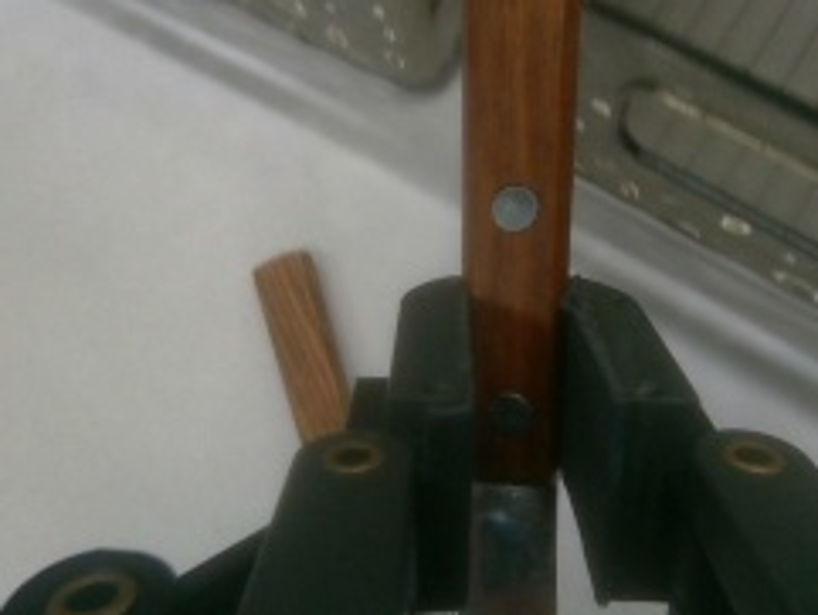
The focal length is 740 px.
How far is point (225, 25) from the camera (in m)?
0.235
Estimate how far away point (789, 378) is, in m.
0.185
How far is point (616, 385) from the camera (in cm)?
7.1
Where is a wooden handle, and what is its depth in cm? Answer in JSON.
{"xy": [286, 276], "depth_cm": 20.0}
